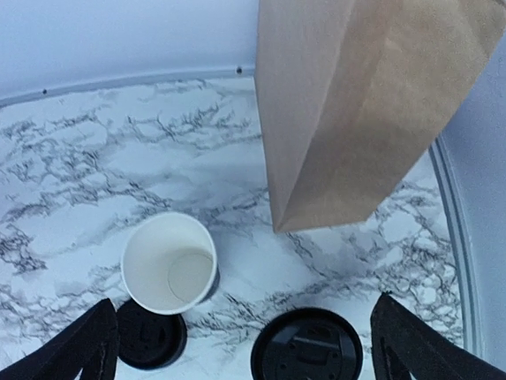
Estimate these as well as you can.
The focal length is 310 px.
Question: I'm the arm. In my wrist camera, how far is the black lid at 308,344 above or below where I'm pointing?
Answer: 116 millimeters down

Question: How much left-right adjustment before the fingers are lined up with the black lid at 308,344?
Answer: 48 millimeters to the right

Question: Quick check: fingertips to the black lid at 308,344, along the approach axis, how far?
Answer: 56 millimeters

